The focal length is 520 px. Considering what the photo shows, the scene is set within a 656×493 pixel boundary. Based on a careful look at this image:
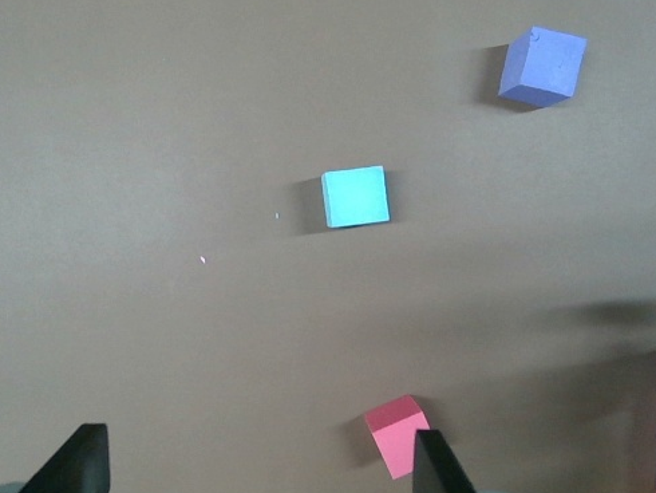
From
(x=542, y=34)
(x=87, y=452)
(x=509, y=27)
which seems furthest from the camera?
(x=509, y=27)

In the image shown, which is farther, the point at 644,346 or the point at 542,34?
the point at 644,346

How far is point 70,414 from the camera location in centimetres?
59.4

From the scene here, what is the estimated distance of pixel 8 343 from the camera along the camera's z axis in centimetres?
58.3

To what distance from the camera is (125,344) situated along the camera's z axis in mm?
596

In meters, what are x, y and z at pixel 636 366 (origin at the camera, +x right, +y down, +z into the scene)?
(0.378, 0.148, 0.655)

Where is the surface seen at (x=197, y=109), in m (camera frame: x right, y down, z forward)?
(-0.151, -0.157, 0.590)

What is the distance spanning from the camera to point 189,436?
60.9 cm

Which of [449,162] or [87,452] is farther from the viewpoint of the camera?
[449,162]

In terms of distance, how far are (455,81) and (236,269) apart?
337 millimetres

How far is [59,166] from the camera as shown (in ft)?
1.899

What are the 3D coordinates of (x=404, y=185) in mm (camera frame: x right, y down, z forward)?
(89, -71, 617)

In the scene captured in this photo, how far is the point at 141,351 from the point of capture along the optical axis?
1.963ft

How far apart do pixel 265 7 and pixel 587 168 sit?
0.421m

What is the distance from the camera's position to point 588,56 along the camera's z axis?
630mm

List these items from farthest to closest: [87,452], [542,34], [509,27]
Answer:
[509,27] → [542,34] → [87,452]

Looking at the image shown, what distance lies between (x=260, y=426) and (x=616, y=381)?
44.1 centimetres

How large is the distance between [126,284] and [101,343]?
0.077 metres

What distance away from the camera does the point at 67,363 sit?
1.939 ft

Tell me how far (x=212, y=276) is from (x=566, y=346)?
437 millimetres

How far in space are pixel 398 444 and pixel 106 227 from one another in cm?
41.2

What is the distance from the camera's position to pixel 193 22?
58.6 centimetres

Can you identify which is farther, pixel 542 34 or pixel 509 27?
pixel 509 27
